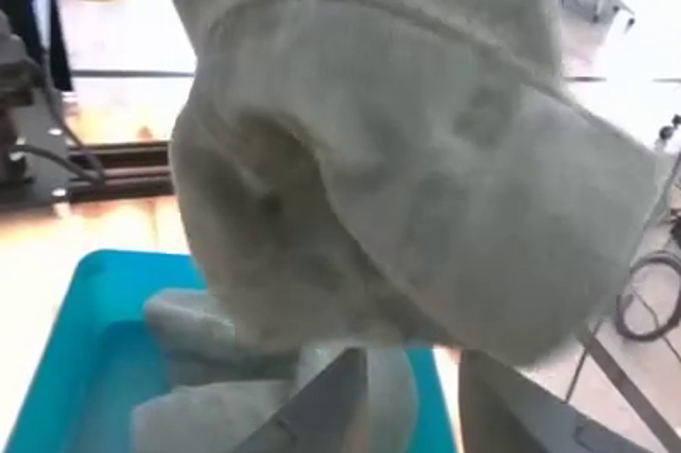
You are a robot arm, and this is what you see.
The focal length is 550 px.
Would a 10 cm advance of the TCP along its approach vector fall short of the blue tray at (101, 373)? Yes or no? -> yes
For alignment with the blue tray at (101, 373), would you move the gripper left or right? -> left
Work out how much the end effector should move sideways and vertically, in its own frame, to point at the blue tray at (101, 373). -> 20.7 cm to the left and 15.4 cm down
